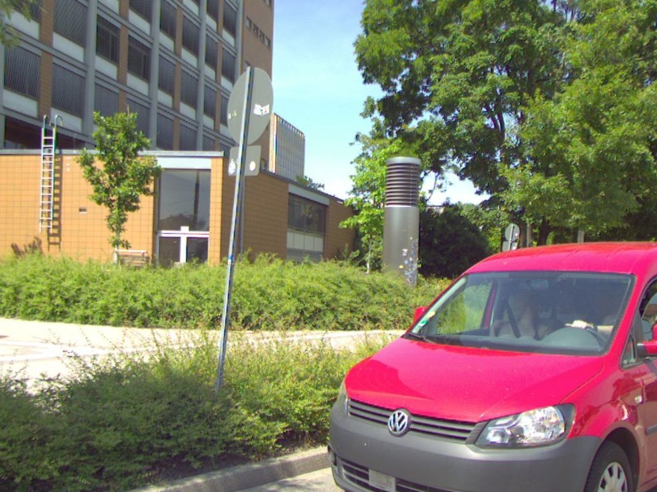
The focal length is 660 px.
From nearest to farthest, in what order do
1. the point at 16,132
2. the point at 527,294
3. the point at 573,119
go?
1. the point at 527,294
2. the point at 573,119
3. the point at 16,132

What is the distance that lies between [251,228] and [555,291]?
63.9ft

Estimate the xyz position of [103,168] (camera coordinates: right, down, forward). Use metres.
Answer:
(-5.71, -1.90, 16.29)

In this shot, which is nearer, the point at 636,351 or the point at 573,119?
the point at 636,351

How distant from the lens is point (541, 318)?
5747mm

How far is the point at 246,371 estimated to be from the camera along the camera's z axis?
5673 millimetres

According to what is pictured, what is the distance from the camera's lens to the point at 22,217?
914 inches

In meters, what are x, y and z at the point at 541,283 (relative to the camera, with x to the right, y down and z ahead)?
(2.01, 0.36, 6.49)

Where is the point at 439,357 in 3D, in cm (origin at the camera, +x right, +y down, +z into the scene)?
(70, 69, 426)

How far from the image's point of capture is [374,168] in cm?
2237

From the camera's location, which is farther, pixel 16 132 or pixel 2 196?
pixel 16 132

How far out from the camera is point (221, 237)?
877 inches

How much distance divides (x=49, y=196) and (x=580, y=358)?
73.6 ft

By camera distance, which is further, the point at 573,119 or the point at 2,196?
the point at 2,196

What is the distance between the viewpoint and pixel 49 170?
75.7 ft

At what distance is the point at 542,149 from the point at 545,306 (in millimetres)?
5098

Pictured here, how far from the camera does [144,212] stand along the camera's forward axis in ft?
73.8

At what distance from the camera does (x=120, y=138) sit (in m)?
16.5

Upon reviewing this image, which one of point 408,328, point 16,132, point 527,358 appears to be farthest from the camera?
point 16,132

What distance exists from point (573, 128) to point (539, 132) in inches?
23.3

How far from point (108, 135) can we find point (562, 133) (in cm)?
1089

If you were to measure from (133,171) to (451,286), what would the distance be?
12401 mm

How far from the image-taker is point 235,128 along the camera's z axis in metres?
5.43
